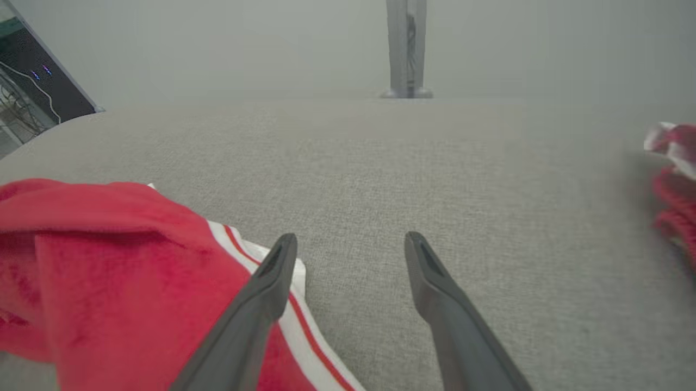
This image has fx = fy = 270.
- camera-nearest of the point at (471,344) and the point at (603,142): the point at (471,344)
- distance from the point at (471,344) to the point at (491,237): 11.6 centimetres
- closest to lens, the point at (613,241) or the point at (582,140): the point at (613,241)
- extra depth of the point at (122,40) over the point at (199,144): 36.5 centimetres
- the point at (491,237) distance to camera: 16.1 centimetres
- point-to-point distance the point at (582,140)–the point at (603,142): 1.5 centimetres
